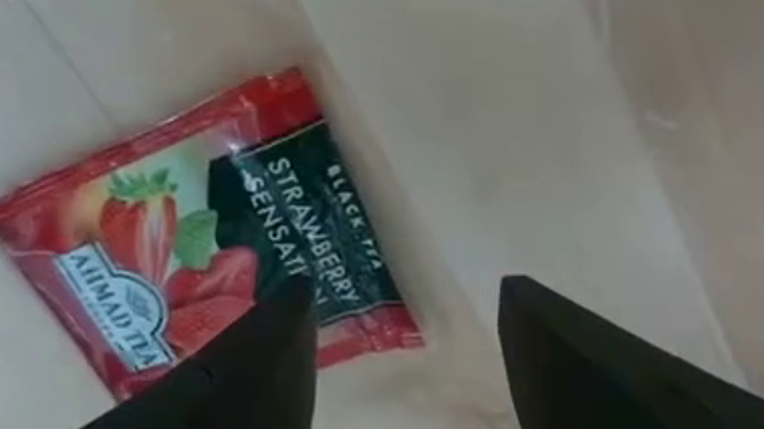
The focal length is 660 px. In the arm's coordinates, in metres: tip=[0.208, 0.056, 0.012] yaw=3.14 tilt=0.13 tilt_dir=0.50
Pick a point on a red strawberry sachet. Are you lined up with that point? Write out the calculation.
Red strawberry sachet: pixel (158, 238)
Spot straight below the gripper: (414, 224)
Gap right in the picture ≈ -0.053 m
Gap up in the picture ≈ -0.004 m
Picture right, in the arm's axes = (cos(yaw), sin(yaw)) = (cos(3.14), sin(3.14)) = (-1.000, 0.002)
Picture up, in the arm's axes = (-sin(yaw), cos(yaw)) = (-0.002, -1.000)
Move = gap right × picture right + gap up × picture up = -0.053 × (-1.000, 0.002) + (-0.004) × (-0.002, -1.000) = (0.053, 0.004) m
Target = tip + move = (0.208, 0.056) + (0.053, 0.004) = (0.261, 0.060) m
Distance to move = √(0.053² + 0.004²) = 0.053 m
Lined up (within 0.02 m)? 0.053 ≥ 0.02, so no
